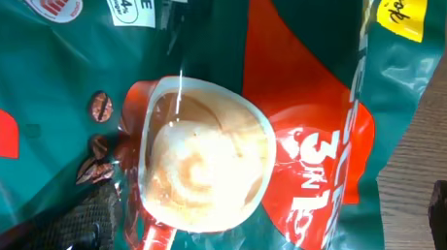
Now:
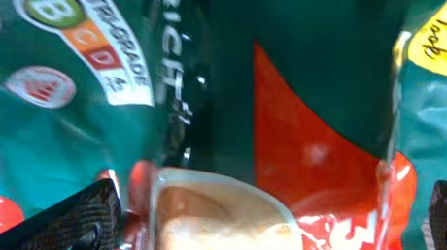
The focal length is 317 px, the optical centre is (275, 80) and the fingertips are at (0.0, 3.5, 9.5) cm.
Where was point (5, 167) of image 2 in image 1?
[3, 80]
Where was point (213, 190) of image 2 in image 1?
[206, 97]
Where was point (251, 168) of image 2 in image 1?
[239, 84]
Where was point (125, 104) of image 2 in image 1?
[128, 26]
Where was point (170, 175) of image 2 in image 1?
[169, 83]
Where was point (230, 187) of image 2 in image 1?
[221, 95]
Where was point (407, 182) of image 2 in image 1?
[367, 133]
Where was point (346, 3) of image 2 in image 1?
out of view
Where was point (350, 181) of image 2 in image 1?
[320, 100]
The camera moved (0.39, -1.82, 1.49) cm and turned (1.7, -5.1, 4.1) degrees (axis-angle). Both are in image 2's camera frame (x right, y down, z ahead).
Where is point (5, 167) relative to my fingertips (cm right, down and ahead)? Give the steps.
In image 1: (3, 80)
Lens distortion: small
Corrected for the turn = (3, 80) rotated by (-1.7, 5.1, -4.1) degrees = (49, 106)
Shift in y = 106 - 167 = -61 px
Pixels from centre = 106 - 80 = 26 px
Depth = (focal length * move down - pixels from centre * move ahead) / shift = (317 * (-1.82) - 26 * 1.49) / (-61) = (-576.94 - 38.74) / (-61) = -615.68 / (-61) = 10.1 cm
Right of the camera = (x - centre x) * depth / focal length = (5 - 275) * 10.1 / 317 = -8.6 cm
Down from the camera = (y - centre y) * depth / focal length = (167 - 80) * 10.1 / 317 = 2.8 cm
From the fingertips = (right, down, depth) - fingertips = (-8.6, 2.8, 10.1) - (0.0, 3.5, 9.5) = (-8.6, -0.7, 0.6) cm
Would the fingertips close on that exact spot? no
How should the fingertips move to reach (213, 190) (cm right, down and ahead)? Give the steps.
In image 1: (206, 97)
Lens distortion: small
Corrected for the turn = (206, 97) rotated by (-1.7, 5.1, -4.1) degrees = (237, 110)
Shift in y = 110 - 190 = -80 px
Pixels from centre = 110 - 80 = 30 px
Depth = (focal length * move down - pixels from centre * move ahead) / shift = (317 * (-1.82) - 30 * 1.49) / (-80) = (-576.94 - 44.7) / (-80) = -621.64 / (-80) = 7.8 cm
Right of the camera = (x - centre x) * depth / focal length = (213 - 275) * 7.8 / 317 = -1.5 cm
Down from the camera = (y - centre y) * depth / focal length = (190 - 80) * 7.8 / 317 = 2.7 cm
From the fingertips = (right, down, depth) - fingertips = (-1.5, 2.7, 7.8) - (0.0, 3.5, 9.5) = (-1.5, -0.8, -1.7) cm
Would the fingertips close on that exact spot? maybe
